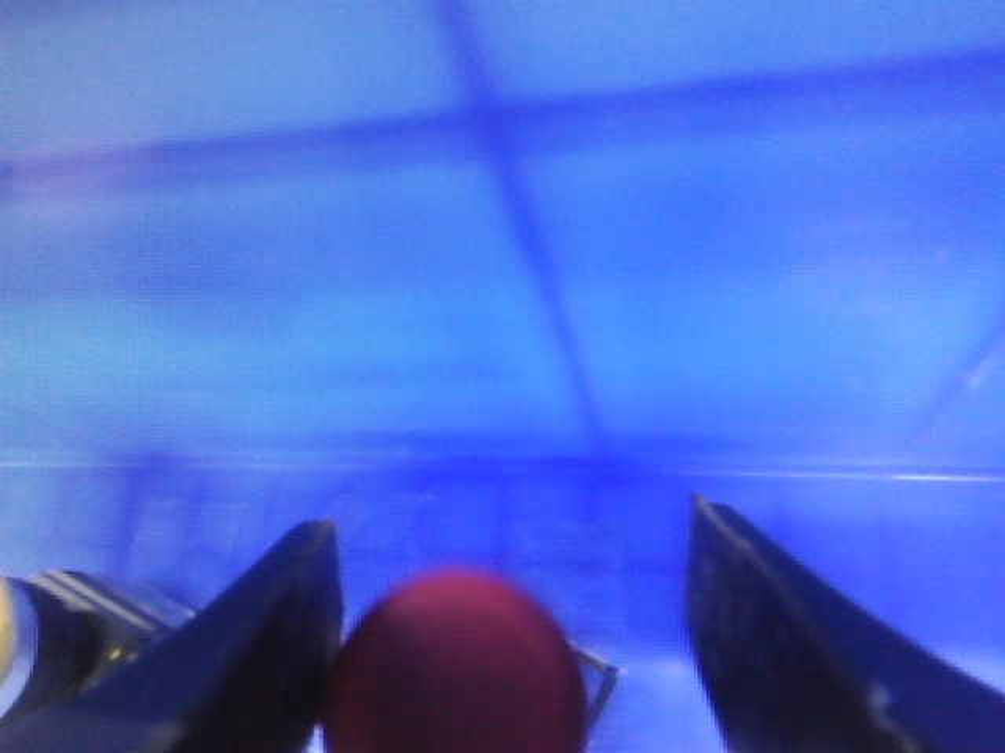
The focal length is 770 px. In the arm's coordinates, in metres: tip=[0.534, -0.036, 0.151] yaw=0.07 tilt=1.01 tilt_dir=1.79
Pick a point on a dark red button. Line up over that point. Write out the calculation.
Dark red button: at (456, 658)
Where the gripper would land: (585, 679)
Error right in the picture ≈ -0.005 m
Error up in the picture ≈ -0.016 m, after correcting for the viewing angle (in raw pixels, the point is above the landing spot)
Picture right, in the arm's axes = (cos(yaw), sin(yaw)) = (cos(0.07), sin(0.07)) = (0.998, 0.070)
Picture up, in the arm's axes = (-sin(yaw), cos(yaw)) = (-0.070, 0.998)
Move = error right · picture right + error up · picture up = -0.005 · (0.998, 0.070) + (-0.016) · (-0.070, 0.998) = (-0.004, -0.016) m
New position = tip + move = (0.534, -0.036) + (-0.004, -0.016) = (0.530, -0.052) m
Length of the move = √((-0.004)² + (-0.016)²) = 0.016 m
Already lined up (within 0.02 m)? 0.016 < 0.02, so yes
